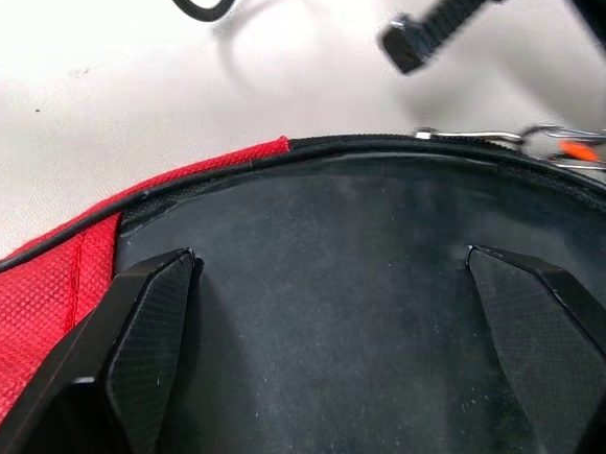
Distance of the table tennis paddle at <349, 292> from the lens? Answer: About 4 in
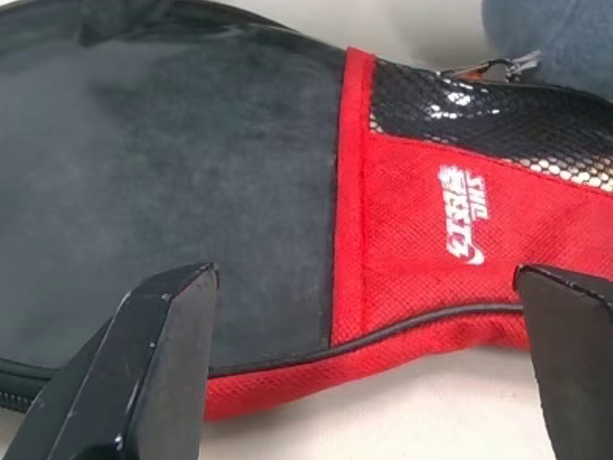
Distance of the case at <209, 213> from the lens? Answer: About 8 in
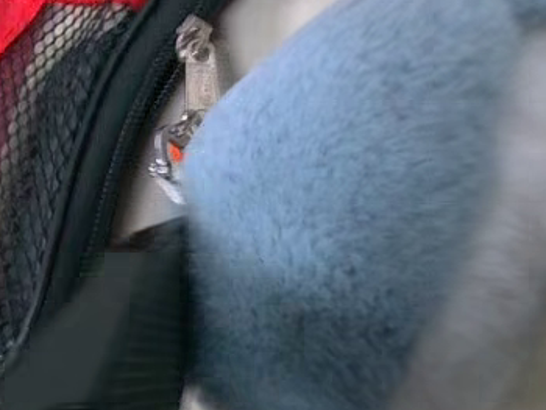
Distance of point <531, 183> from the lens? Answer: About 3 in
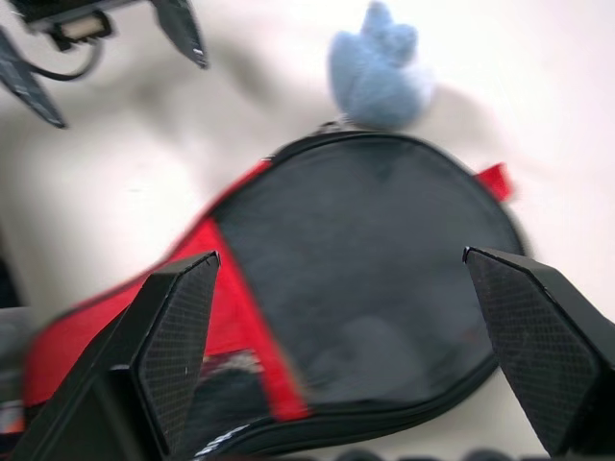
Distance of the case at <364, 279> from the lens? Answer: About 9 in
